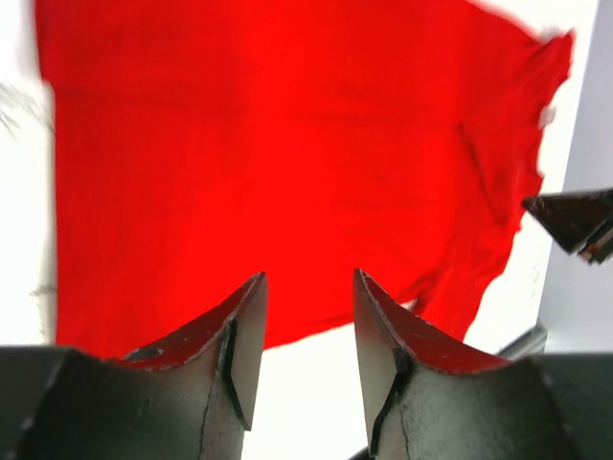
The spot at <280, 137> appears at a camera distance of 297 mm.
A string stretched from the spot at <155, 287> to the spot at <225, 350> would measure 209 mm.
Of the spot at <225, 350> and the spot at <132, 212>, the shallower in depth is the spot at <225, 350>.
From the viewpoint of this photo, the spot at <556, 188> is 648 mm away.
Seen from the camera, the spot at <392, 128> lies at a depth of 368 mm.
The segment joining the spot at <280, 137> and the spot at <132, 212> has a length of 123 mm.
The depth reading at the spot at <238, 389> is 89 mm.
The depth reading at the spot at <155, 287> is 265 mm.
